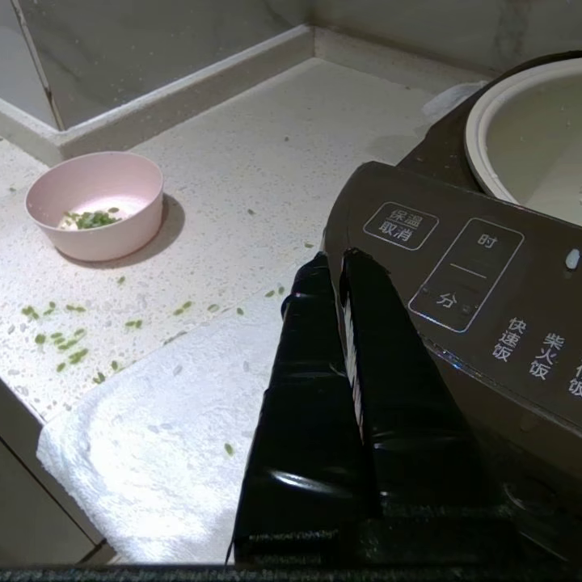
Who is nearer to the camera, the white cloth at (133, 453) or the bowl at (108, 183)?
The white cloth.
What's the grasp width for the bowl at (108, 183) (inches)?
roughly 4.6 in
